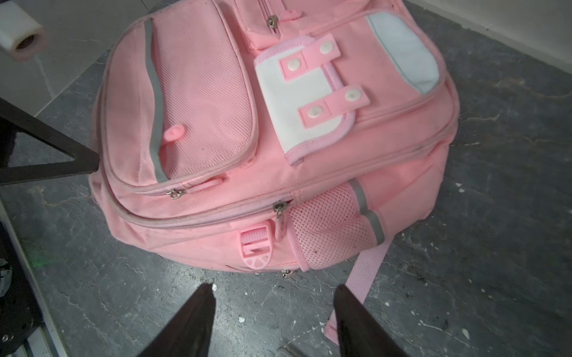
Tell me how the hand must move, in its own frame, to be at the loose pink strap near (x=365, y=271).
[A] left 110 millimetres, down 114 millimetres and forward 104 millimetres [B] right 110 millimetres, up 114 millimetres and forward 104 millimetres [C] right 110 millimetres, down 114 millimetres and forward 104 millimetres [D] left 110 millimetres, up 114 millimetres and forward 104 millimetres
C
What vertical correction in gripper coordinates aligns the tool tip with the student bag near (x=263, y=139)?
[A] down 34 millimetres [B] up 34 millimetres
B
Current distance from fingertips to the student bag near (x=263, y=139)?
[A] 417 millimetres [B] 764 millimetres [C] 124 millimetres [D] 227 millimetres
C
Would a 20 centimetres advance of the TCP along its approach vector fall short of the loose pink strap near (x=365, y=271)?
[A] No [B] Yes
A
